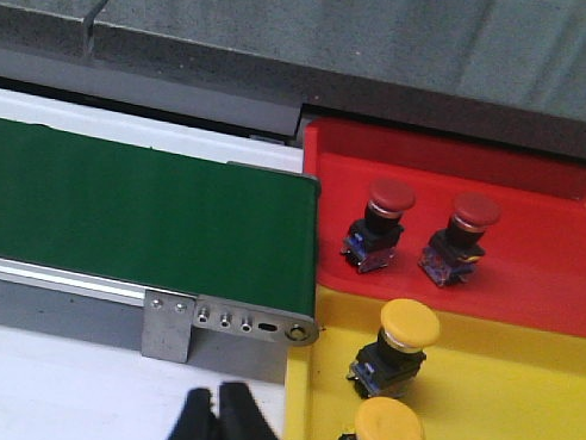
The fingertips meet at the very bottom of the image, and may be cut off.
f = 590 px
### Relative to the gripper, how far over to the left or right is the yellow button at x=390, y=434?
9.0 cm to the right

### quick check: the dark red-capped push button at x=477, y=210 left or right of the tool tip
Right

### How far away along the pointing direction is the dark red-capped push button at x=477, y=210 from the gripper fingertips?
Approximately 35.2 cm

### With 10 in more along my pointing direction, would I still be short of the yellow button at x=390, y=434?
No

